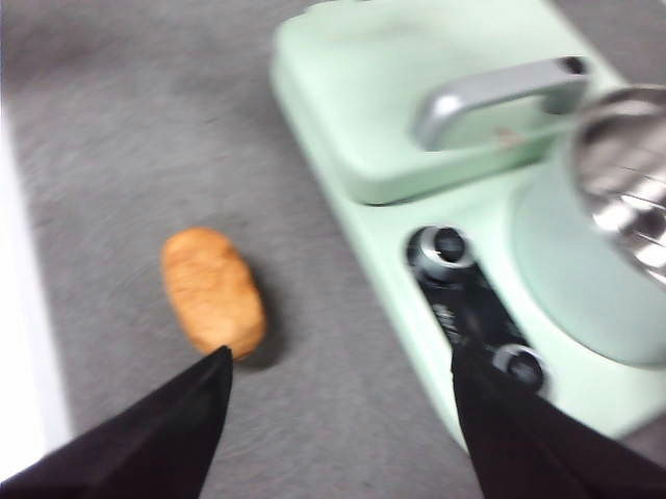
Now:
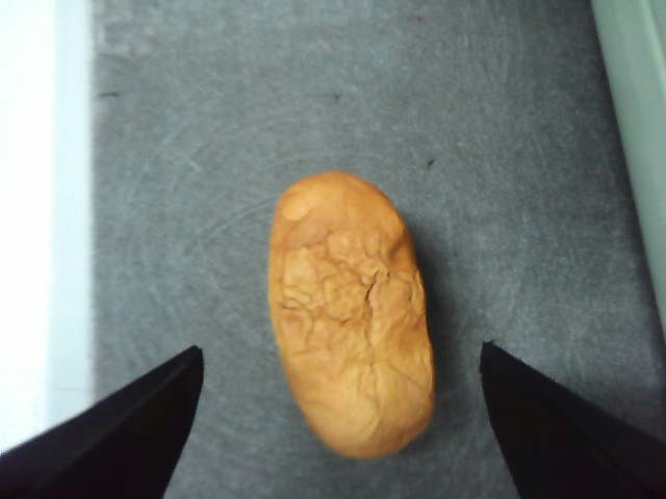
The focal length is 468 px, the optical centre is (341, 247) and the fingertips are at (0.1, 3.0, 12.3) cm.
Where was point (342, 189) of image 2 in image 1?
[196, 233]
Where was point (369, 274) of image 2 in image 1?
[217, 266]
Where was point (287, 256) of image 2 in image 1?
[174, 268]
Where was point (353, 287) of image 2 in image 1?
[210, 273]
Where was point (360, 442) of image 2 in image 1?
[230, 338]
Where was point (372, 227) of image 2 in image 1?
[214, 245]
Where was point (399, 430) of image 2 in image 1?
[248, 330]
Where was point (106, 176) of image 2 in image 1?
[50, 267]
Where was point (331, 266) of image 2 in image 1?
[197, 267]
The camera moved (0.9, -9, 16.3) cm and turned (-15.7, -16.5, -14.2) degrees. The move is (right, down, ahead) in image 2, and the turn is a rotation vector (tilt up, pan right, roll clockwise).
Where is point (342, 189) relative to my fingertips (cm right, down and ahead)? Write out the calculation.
In image 1: (196, 233)
Lens distortion: small
Corrected for the turn = (196, 233) rotated by (15.7, 16.5, 14.2) degrees = (355, 85)
Disparity in y = 85 − 189 = -104 px
Pixels from centre = 85 − 247 = -162 px
Depth = (focal length × move down − pixels from centre × move ahead) ÷ disparity = (468 × (-9) − (-162) × 16.3) ÷ (-104) = (-4212 − (-2640.6)) ÷ (-104) = -1571.4 ÷ (-104) = 15.1 cm
Right of the camera = (x − centre x) × depth ÷ focal length = (342 − 341) × 15.1 ÷ 468 = 0.0 cm
Down from the camera = (y − centre y) × depth ÷ focal length = (189 − 247) × 15.1 ÷ 468 = -1.9 cm
Offset = (right, down, depth) − fingertips = (0.0, -1.9, 15.1) − (0.1, 3.0, 12.3) = (-0.1, -4.9, 2.8) cm
Would the fingertips close on that exact spot? no
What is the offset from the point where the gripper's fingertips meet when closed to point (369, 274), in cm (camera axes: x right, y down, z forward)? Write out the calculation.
In image 1: (217, 266)
Lens distortion: small
Corrected for the turn = (217, 266) rotated by (15.7, 16.5, 14.2) degrees = (368, 123)
Disparity in y = 123 − 274 = -151 px
Pixels from centre = 123 − 247 = -124 px
Depth = (focal length × move down − pixels from centre × move ahead) ÷ disparity = (468 × (-9) − (-124) × 16.3) ÷ (-151) = (-4212 − (-2021.2)) ÷ (-151) = -2190.8 ÷ (-151) = 14.5 cm
Right of the camera = (x − centre x) × depth ÷ focal length = (369 − 341) × 14.5 ÷ 468 = 0.9 cm
Down from the camera = (y − centre y) × depth ÷ focal length = (274 − 247) × 14.5 ÷ 468 = 0.8 cm
Offset = (right, down, depth) − fingertips = (0.9, 0.8, 14.5) − (0.1, 3.0, 12.3) = (0.8, -2.2, 2.2) cm
Would the fingertips close on that exact spot? no
